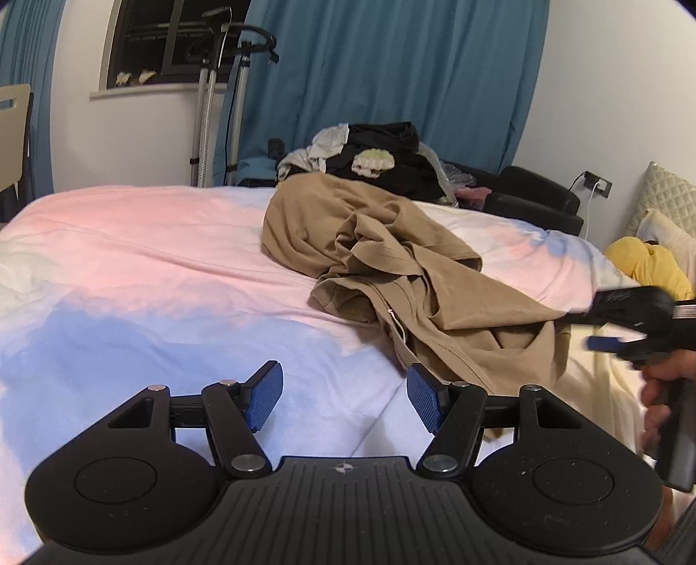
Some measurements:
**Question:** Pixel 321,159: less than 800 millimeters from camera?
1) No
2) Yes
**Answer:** 1

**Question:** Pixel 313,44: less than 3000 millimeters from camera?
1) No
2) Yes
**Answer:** 2

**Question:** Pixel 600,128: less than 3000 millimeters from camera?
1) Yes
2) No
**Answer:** 1

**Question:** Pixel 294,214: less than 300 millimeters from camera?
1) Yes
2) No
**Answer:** 2

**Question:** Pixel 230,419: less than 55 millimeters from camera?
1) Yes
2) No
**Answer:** 2

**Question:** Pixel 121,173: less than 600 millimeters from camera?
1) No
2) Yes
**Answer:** 1

